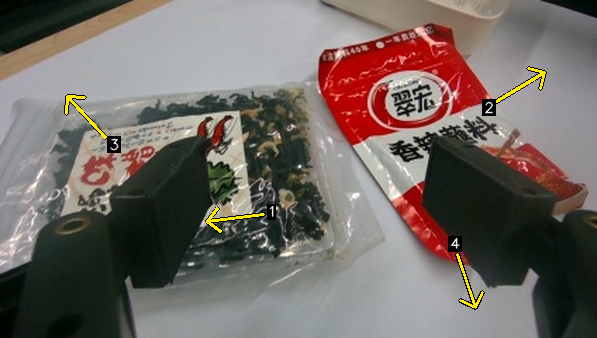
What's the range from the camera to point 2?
Approx. 34.3 cm.
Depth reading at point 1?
Approx. 18.9 cm.
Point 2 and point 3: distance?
Approx. 49.9 cm.
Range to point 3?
Approx. 28.1 cm.
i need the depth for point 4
Approx. 19.2 cm.
